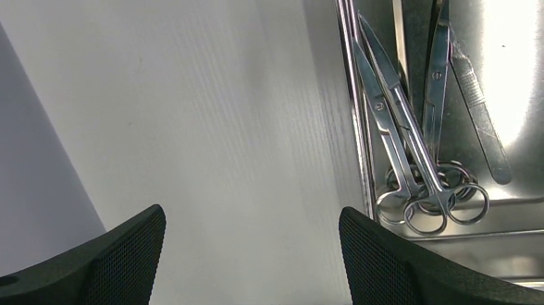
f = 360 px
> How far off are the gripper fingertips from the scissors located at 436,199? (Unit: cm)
16.1cm.
